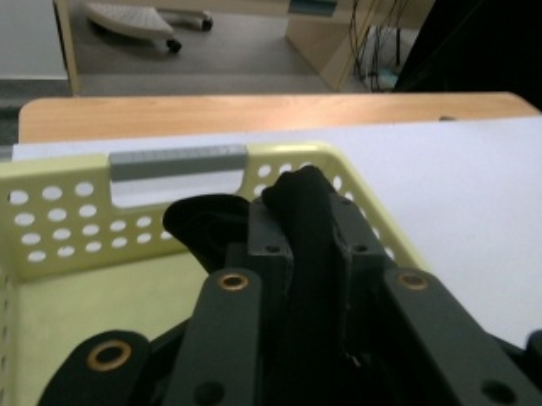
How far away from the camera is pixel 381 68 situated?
6.433ft

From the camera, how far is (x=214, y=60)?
1688 mm

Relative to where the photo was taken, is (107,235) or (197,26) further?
(197,26)

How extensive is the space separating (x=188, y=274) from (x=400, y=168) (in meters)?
0.263

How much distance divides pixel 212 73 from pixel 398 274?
65.34 inches

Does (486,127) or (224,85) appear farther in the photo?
(224,85)

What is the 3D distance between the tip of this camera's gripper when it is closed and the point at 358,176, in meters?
0.133

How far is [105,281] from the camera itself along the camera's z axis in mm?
229

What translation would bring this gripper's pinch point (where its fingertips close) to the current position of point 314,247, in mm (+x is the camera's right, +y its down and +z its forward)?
(4, 3, -27)

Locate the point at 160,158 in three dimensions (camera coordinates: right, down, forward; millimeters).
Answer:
(-61, -25, 201)

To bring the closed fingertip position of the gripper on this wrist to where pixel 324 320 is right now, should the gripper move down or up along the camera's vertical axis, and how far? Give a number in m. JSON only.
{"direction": "down", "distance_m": 0.018}

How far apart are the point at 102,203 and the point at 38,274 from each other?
0.211ft

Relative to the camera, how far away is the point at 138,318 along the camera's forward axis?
0.218 metres

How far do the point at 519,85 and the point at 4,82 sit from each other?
169.5 centimetres

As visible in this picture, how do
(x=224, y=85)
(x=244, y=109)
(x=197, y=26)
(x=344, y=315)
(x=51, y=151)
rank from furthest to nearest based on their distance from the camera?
(x=197, y=26)
(x=224, y=85)
(x=244, y=109)
(x=51, y=151)
(x=344, y=315)

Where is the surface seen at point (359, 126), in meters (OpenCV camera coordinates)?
(0.105, -0.092, 0.440)

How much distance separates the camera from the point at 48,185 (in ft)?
0.588

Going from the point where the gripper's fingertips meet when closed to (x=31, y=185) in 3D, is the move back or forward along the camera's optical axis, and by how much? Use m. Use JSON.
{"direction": "forward", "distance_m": 0.062}

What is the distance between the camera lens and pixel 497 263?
336 mm

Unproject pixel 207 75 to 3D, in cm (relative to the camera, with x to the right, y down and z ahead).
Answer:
(-27.7, -55.5, 158.5)

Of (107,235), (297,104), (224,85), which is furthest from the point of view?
(224,85)

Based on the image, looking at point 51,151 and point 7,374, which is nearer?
point 7,374

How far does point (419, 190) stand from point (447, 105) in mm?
279

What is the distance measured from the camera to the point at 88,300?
0.218 meters

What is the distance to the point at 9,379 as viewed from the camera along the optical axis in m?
0.171

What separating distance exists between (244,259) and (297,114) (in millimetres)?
397

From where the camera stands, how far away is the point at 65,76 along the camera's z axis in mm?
1223
